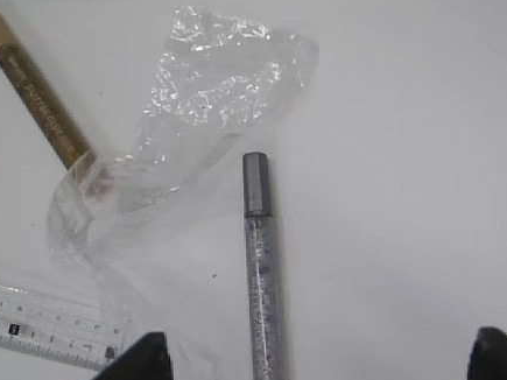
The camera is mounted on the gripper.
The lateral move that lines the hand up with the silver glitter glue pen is 2 cm to the left.
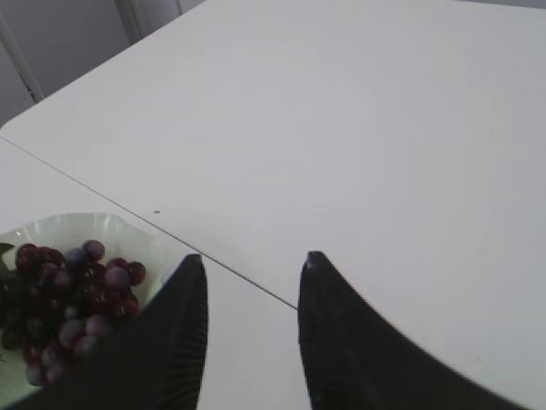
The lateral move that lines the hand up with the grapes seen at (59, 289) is 14 cm to the left.
